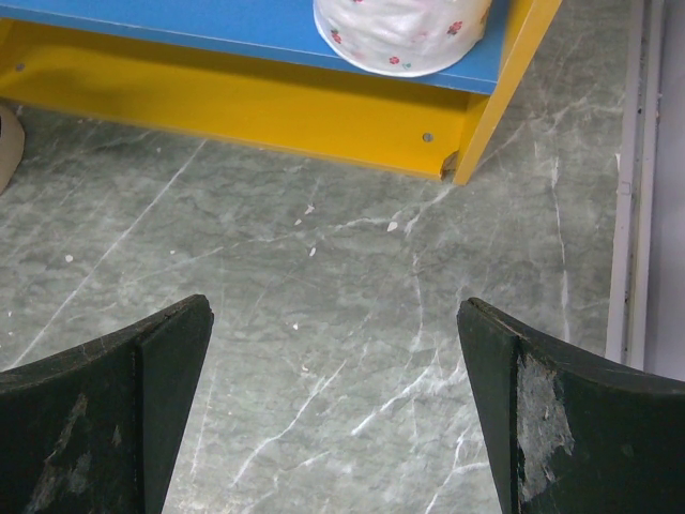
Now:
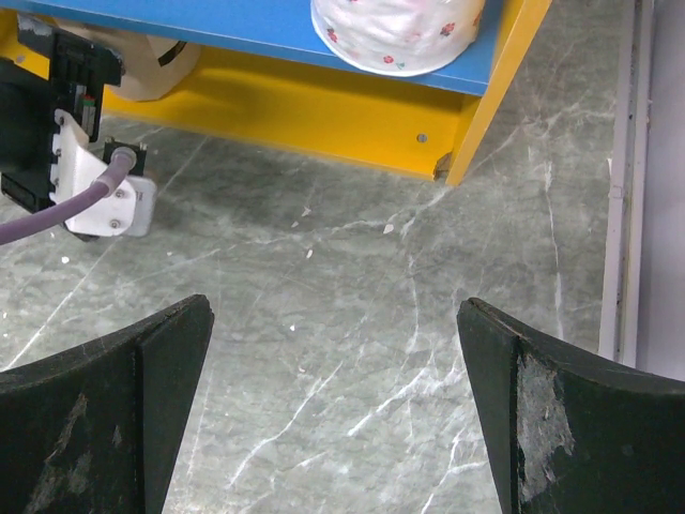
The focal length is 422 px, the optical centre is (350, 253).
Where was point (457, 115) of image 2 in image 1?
[463, 113]
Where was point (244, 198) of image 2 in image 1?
[247, 196]
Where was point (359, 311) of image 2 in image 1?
[362, 309]
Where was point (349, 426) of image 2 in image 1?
[352, 425]
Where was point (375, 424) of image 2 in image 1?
[378, 423]
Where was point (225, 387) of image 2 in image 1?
[228, 385]
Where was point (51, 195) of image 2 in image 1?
moved
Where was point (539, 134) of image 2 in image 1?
[546, 129]
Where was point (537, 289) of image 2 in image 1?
[543, 287]
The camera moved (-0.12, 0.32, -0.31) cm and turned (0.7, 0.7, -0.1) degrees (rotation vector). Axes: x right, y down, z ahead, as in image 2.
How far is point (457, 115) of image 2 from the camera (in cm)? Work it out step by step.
Match in image 1: (463, 113)
Lens distortion: small
Without the rotation = (463, 113) rotated by (-0.7, -0.7, 0.1) degrees = (457, 119)
Shift in y = 119 - 115 = 4 px, too small to triangulate
Depth by eye ≈ 40.4 cm
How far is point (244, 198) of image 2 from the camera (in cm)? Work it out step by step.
Match in image 1: (247, 196)
Lens distortion: small
Without the rotation = (247, 196) rotated by (-0.7, -0.7, 0.1) degrees = (242, 201)
Shift in y = 201 - 198 = 3 px, too small to triangulate
Depth by eye ≈ 39.8 cm
